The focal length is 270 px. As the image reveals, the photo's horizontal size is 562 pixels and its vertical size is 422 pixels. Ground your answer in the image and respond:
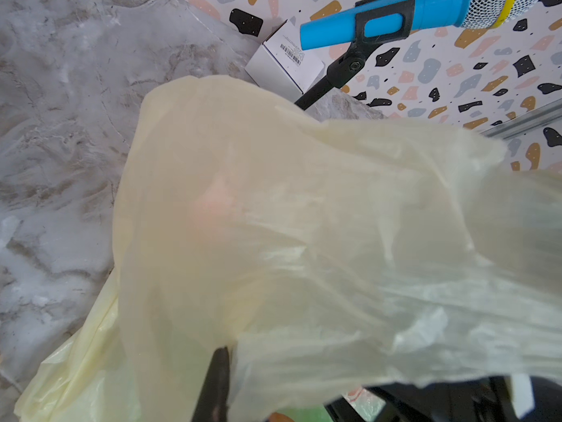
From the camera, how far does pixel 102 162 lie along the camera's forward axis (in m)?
0.259

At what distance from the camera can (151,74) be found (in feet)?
1.051

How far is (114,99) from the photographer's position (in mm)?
283

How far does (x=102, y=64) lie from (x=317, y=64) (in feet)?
1.057

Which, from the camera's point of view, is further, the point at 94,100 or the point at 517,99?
the point at 517,99

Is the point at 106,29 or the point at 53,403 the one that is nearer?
the point at 53,403

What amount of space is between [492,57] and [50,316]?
776mm

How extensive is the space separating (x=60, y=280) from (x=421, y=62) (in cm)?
66.7

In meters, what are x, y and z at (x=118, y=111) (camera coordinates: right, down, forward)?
(-0.185, -0.106, 0.282)

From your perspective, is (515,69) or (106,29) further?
(515,69)

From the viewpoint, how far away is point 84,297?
224mm

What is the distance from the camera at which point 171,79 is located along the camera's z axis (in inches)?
13.25

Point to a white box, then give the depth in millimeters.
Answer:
[287,61], 413 millimeters

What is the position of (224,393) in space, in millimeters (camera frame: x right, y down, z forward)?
(-15, 43, 67)

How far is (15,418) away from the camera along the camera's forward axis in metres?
0.178

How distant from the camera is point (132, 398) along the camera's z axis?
0.720ft

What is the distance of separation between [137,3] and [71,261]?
321 millimetres

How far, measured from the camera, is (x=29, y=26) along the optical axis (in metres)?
0.243
